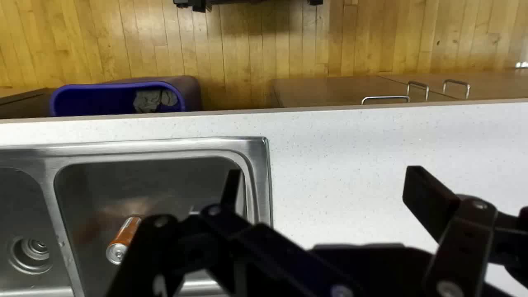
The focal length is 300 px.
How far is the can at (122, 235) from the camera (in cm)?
64.1
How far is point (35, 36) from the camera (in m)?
1.27
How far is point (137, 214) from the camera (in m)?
0.73
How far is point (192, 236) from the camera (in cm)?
10.5
